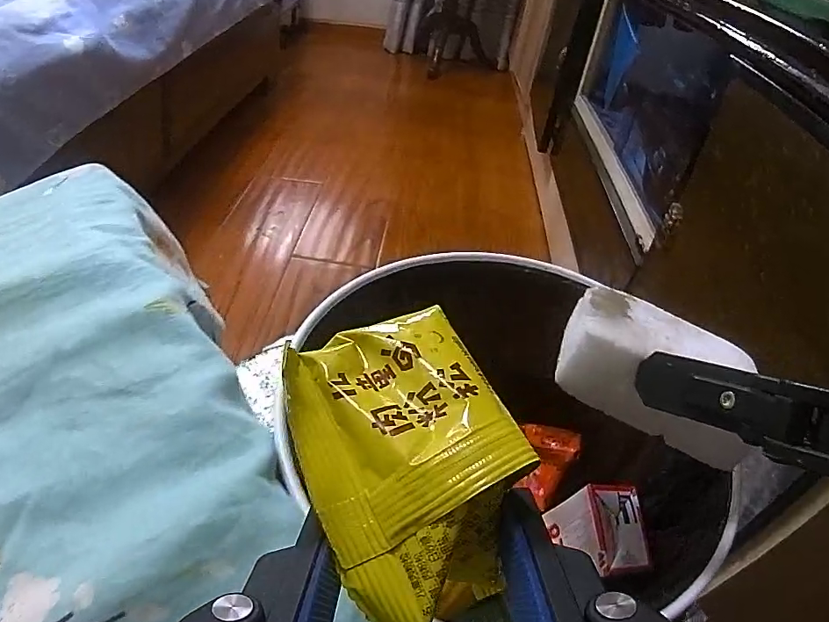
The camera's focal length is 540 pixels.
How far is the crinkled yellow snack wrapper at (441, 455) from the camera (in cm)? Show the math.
Real size ≈ 4.4 cm
Endpoints: (311, 510), (517, 424)
Apparent size = √((517 - 311)² + (510 - 424)²) = 223 px
Distance = focal length × real size / apparent size = 540 × 4.4 / 223 = 10.7 cm
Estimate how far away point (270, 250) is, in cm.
100.2
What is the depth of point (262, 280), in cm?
94.0
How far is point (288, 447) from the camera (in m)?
0.182
